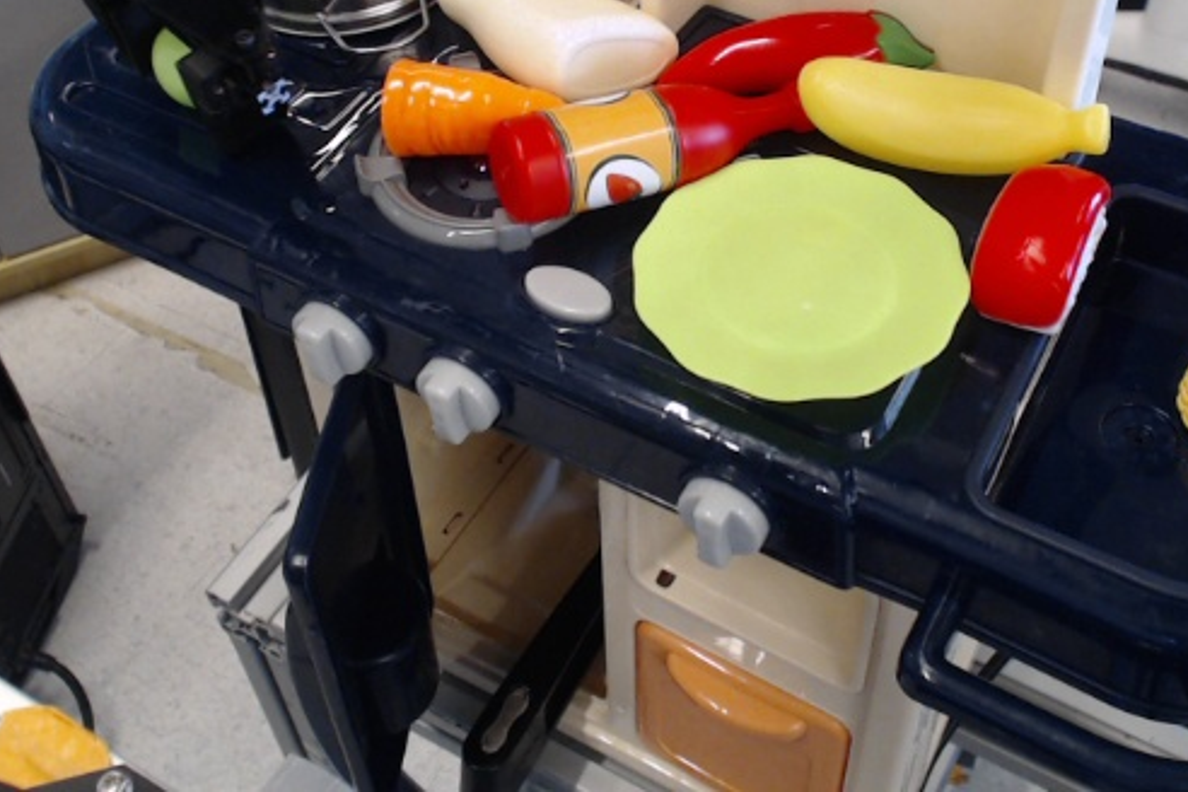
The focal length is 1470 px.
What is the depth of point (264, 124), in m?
0.50
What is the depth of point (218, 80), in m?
0.45
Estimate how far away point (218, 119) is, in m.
0.47
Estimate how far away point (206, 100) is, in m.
0.46
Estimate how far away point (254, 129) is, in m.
0.49
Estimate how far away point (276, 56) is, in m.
0.47
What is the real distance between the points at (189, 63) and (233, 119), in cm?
2.3
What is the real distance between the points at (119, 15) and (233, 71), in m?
0.07
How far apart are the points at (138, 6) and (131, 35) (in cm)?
1.1
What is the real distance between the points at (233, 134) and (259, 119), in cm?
1.7
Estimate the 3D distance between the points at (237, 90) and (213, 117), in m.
0.02
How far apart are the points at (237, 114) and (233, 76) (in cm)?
3.0
